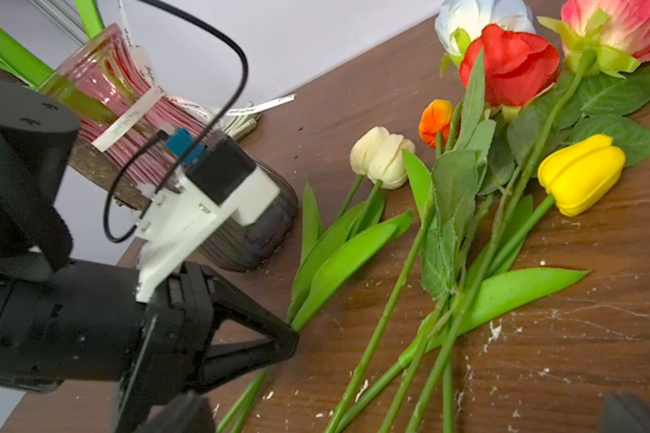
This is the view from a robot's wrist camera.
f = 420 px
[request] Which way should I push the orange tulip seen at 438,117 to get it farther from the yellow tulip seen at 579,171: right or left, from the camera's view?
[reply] left
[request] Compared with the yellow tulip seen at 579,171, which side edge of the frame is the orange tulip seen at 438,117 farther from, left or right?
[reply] right
